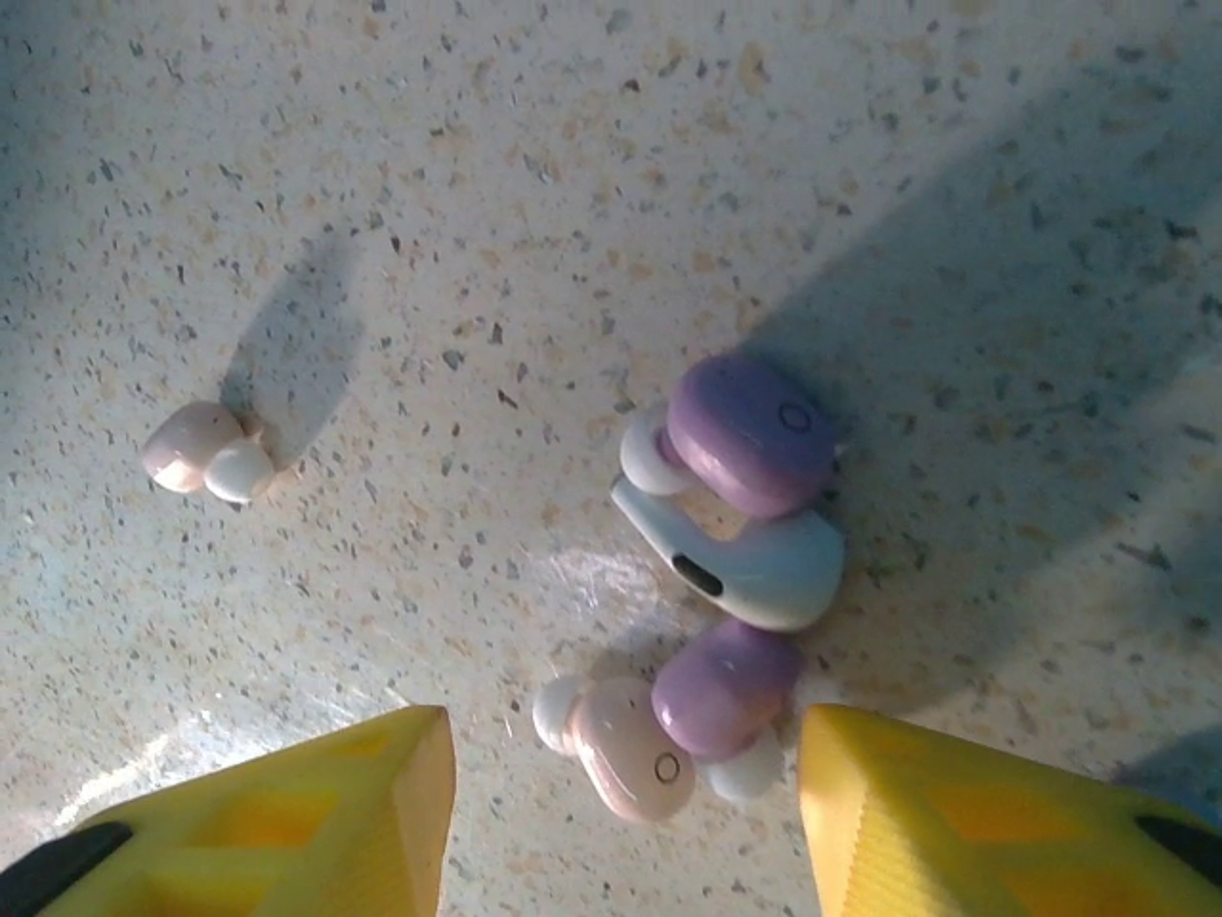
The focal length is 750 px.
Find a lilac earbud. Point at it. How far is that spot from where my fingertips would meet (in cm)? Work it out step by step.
Where the fingertips would meet: at (624, 744), depth ~ 9.3 cm
Lilac earbud: at (739, 430), depth ~ 8.7 cm
Forward = object depth - fingertip depth = 8.7 - 9.3 = -0.6 cm
Right of the fingertips ~ 1.3 cm
Down from the fingertips ~ -3.9 cm
Straight-line distance = sqrt(forward**2 + right**2 + down**2) = sqrt((-0.6)**2 + 1.3**2 + (-3.9)**2) = 4.2 cm
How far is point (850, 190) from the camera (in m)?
0.087
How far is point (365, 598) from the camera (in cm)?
14.5
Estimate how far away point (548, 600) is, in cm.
12.3
